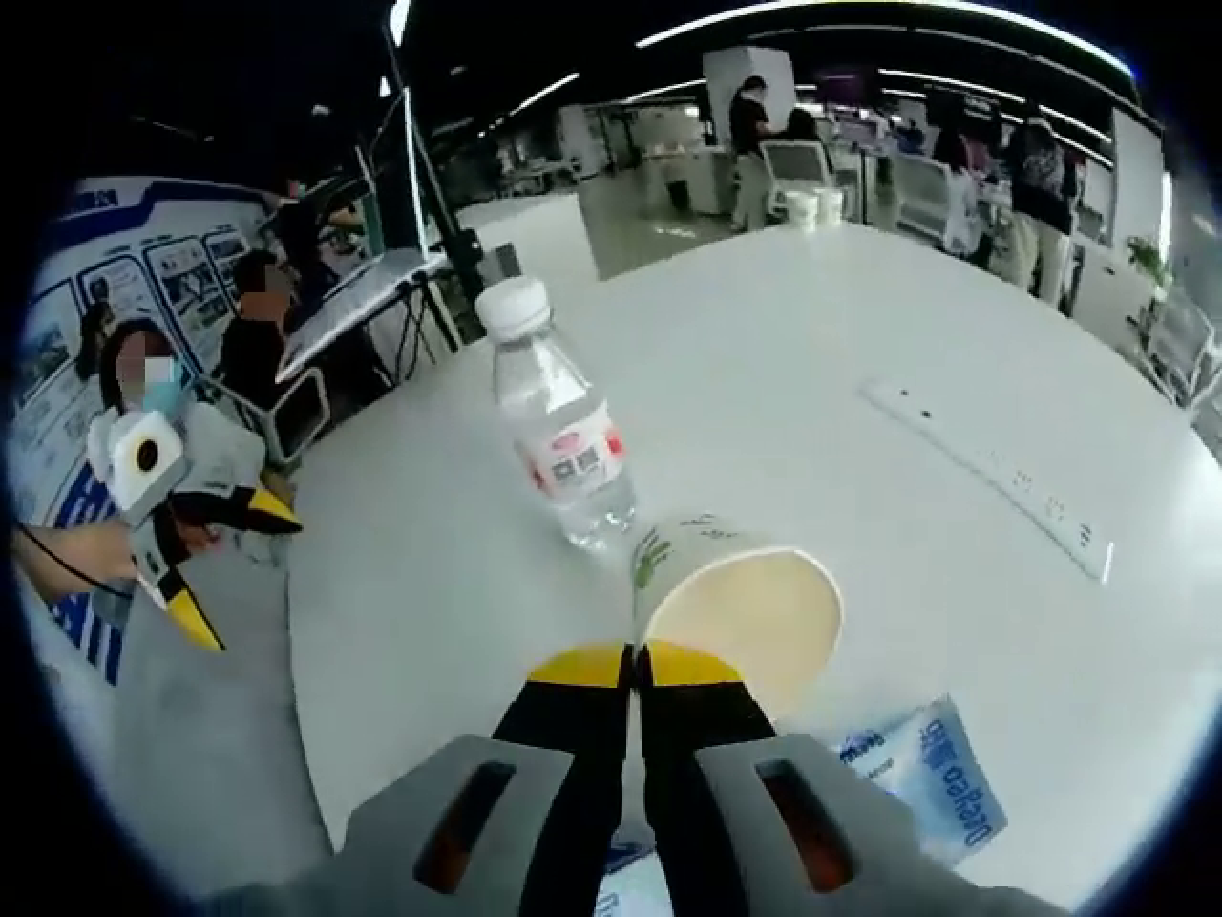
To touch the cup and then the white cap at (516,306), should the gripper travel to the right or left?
Left.

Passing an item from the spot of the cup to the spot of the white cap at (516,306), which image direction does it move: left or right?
Left.

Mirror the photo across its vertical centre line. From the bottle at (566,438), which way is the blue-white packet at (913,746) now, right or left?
Left.

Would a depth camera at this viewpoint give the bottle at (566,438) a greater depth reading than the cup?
Yes.

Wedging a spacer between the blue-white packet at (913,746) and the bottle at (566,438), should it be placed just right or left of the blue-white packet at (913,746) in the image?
Left.

